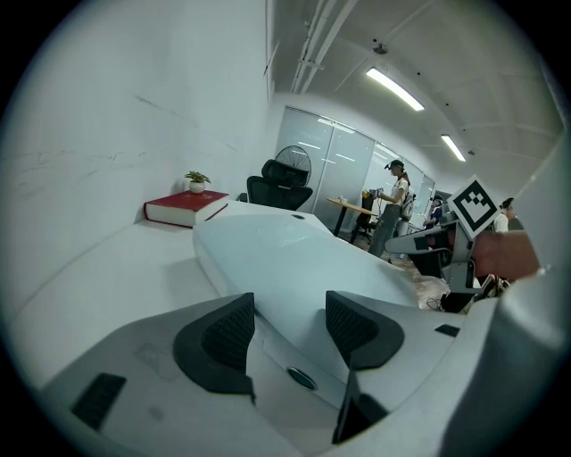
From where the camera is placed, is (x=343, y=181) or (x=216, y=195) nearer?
(x=216, y=195)

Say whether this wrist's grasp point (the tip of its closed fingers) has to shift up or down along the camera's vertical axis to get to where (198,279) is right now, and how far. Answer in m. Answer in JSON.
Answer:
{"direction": "down", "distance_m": 0.026}

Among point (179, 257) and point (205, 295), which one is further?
point (179, 257)

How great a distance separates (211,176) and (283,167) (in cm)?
43.8

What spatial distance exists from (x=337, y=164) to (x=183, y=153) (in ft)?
9.40

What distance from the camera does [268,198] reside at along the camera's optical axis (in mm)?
1054

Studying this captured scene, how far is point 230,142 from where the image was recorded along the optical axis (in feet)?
2.69

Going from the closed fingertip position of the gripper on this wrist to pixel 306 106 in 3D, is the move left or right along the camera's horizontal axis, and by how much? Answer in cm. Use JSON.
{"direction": "right", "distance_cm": 37.9}

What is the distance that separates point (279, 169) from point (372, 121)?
123.50 inches

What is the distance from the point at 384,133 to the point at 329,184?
74.91 inches

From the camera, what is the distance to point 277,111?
2076 millimetres

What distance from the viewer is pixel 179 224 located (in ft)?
0.96

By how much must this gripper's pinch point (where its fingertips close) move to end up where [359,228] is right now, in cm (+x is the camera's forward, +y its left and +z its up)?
(272.9, -165.8, 6.1)

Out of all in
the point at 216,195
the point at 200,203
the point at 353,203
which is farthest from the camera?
the point at 353,203

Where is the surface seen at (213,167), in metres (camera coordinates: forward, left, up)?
(0.673, 0.415, 0.348)

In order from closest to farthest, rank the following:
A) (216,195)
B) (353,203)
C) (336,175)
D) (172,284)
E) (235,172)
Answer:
(172,284)
(216,195)
(235,172)
(336,175)
(353,203)

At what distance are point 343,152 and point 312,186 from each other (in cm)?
99.5

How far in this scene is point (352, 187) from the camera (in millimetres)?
2822

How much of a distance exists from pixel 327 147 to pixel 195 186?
9.131 feet

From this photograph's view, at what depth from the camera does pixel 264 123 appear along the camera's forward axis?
196.2 cm

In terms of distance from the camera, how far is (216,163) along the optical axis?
0.69 metres

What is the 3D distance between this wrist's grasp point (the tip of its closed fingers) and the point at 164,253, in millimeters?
254

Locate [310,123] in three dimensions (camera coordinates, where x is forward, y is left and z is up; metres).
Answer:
(2.246, -0.479, 2.076)

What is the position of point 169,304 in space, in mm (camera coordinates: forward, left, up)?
(126, 150, -98)

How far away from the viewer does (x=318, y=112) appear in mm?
2146

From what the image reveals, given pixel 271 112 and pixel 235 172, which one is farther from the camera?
pixel 271 112

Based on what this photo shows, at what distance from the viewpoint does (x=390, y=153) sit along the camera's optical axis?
8.381 feet
